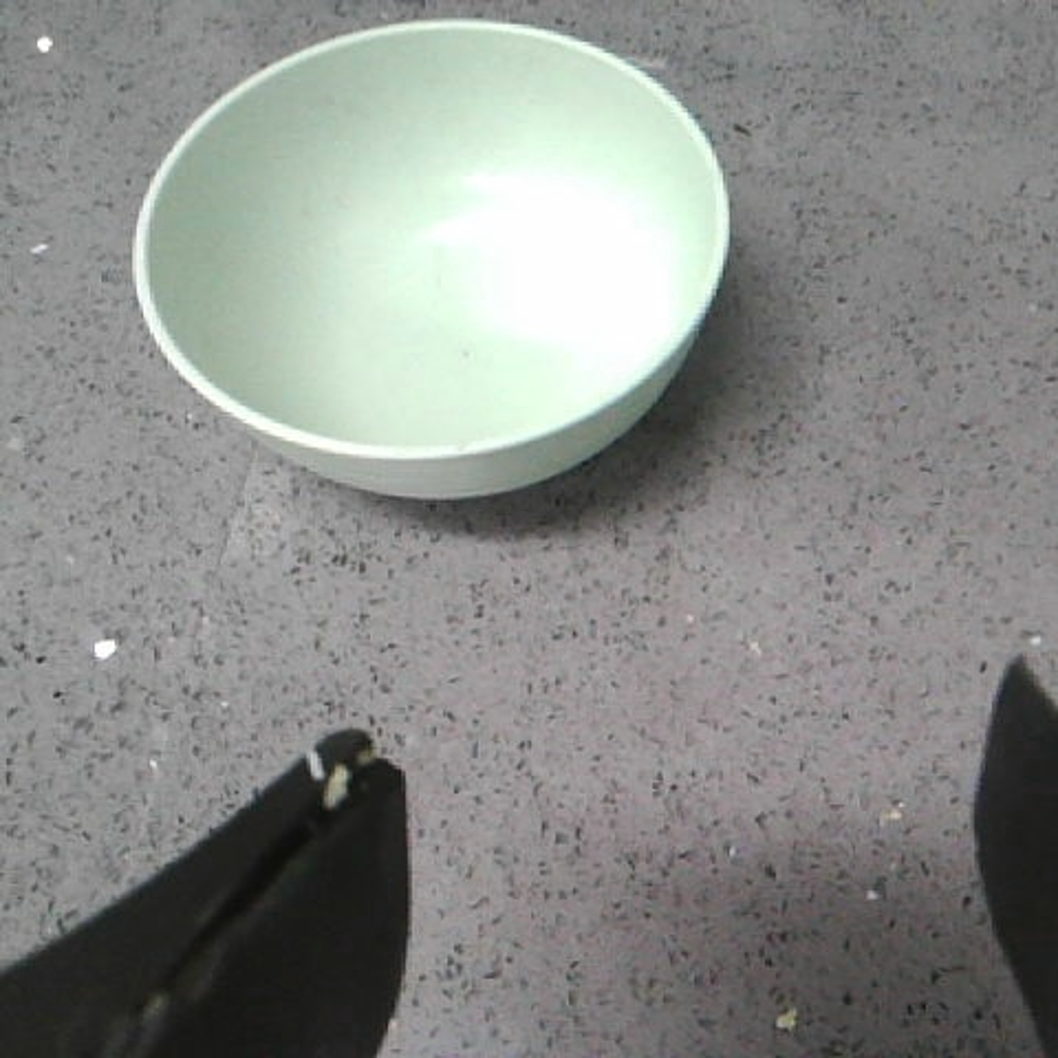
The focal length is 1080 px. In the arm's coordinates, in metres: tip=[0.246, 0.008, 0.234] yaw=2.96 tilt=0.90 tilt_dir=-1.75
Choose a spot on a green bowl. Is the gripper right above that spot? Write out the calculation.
Green bowl: at (433, 252)
Where the gripper would land: (702, 976)
Gap right in the picture ≈ -0.071 m
Gap up in the picture ≈ 0.192 m
Picture right, in the arm's axes = (cos(yaw), sin(yaw)) = (cos(2.96), sin(2.96)) = (-0.984, 0.181)
Picture up, in the arm's axes = (-sin(yaw), cos(yaw)) = (-0.181, -0.984)
Move = gap right × picture right + gap up × picture up = -0.071 × (-0.984, 0.181) + 0.192 × (-0.181, -0.984) = (0.035, -0.202) m
New position = tip + move = (0.246, 0.008) + (0.035, -0.202) = (0.281, -0.194) m
Length of the move = √(0.035² + (-0.202)²) = 0.205 m
Lined up (within 0.02 m)? 0.205 ≥ 0.02, so no
